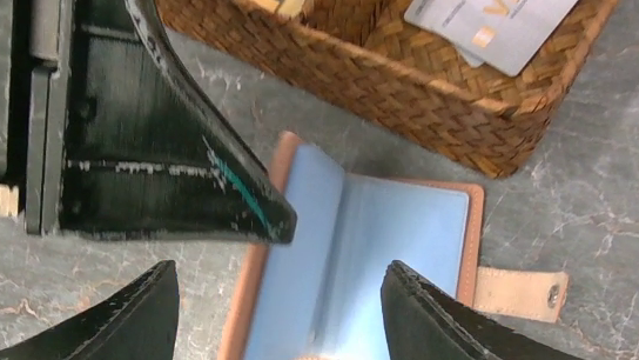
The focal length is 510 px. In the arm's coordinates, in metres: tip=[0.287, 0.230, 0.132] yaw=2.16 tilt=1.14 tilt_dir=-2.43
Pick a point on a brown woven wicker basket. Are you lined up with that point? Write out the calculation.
Brown woven wicker basket: at (376, 65)
Spot straight below the gripper: (346, 299)
Error right in the picture ≈ 0.027 m
Error up in the picture ≈ 0.089 m
Picture right, in the arm's axes = (cos(yaw), sin(yaw)) = (cos(2.16), sin(2.16)) = (-0.556, 0.831)
Picture up, in the arm's axes = (-sin(yaw), cos(yaw)) = (-0.831, -0.556)
Move = error right × picture right + error up × picture up = 0.027 × (-0.556, 0.831) + 0.089 × (-0.831, -0.556) = (-0.089, -0.027) m
New position = tip + move = (0.287, 0.230) + (-0.089, -0.027) = (0.198, 0.203) m
Distance to move = √((-0.089)² + (-0.027)²) = 0.093 m
Lined up (within 0.02 m)? 0.093 ≥ 0.02, so no
